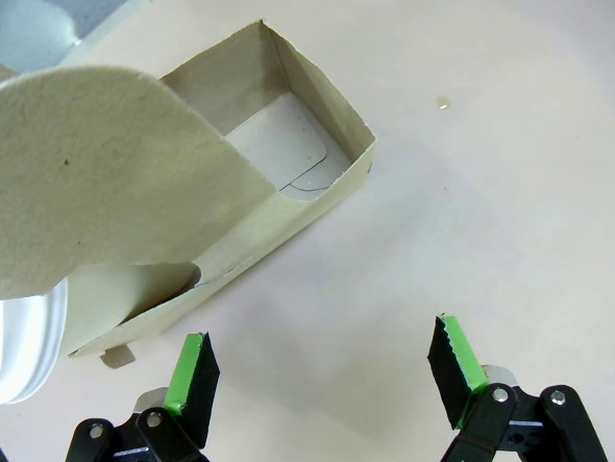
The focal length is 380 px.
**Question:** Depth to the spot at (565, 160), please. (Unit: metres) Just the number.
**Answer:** 0.22

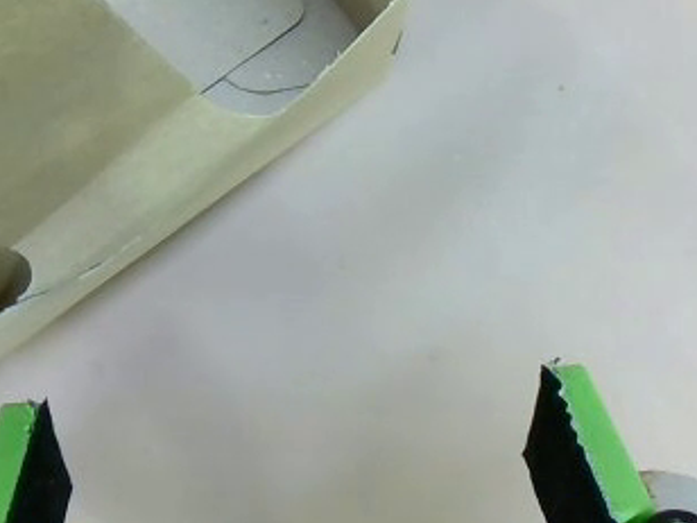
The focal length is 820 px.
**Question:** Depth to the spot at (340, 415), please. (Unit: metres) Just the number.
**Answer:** 0.24

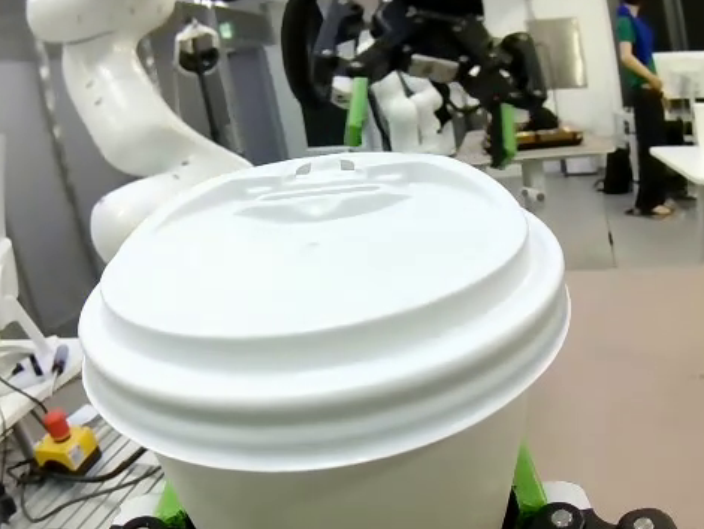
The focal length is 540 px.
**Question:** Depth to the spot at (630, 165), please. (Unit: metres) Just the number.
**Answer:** 4.39

